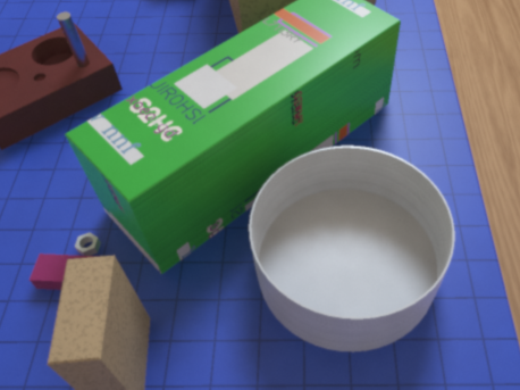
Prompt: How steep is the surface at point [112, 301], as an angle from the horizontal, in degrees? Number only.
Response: 89

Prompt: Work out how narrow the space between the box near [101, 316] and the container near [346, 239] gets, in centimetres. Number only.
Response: 6.6

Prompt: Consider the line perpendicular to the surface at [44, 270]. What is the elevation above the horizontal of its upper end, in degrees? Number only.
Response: 90

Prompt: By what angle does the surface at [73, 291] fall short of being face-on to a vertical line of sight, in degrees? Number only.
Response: 0

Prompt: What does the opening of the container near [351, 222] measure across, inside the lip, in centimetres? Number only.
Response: 11.2

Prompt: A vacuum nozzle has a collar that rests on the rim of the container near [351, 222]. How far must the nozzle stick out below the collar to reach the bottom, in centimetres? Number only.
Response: 4.2

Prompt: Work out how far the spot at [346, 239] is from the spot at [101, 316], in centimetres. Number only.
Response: 15.9

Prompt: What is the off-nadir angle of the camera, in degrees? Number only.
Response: 37

